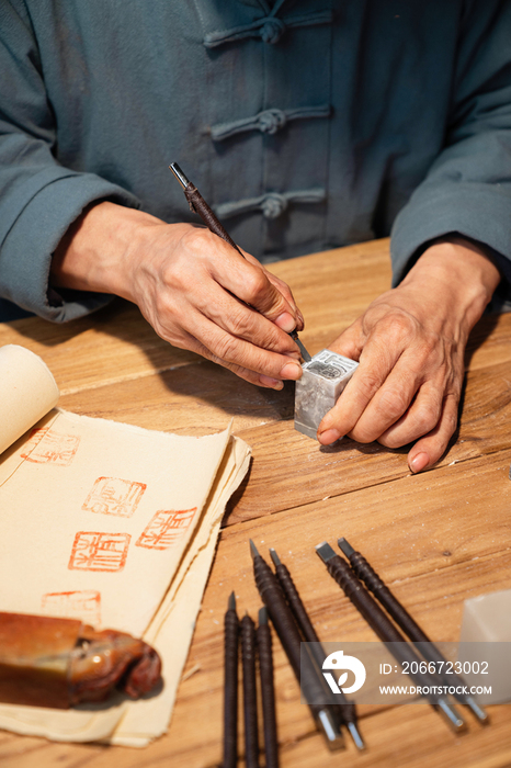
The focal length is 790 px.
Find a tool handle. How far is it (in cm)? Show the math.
Position in the image: (311, 636)
Opposite edges: (279, 564), (351, 722)
Size in pixels = √((351 − 279)² + (722 − 564)²) = 174 px
Real size ≈ 8.0 cm
Distance from the camera = focal length × real size / size in pixels = 790 × 8.0 / 174 = 36.3 cm
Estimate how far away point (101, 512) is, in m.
0.411
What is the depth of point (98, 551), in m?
0.392
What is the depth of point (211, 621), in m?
0.369
